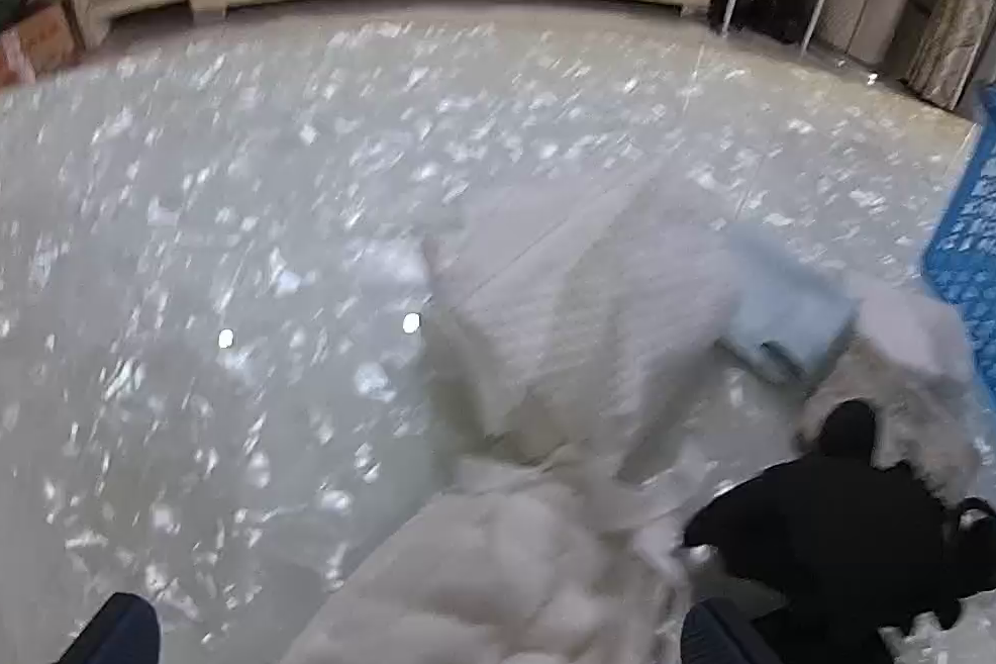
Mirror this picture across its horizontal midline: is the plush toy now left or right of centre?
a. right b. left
a

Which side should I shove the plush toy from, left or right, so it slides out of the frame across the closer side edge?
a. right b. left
b

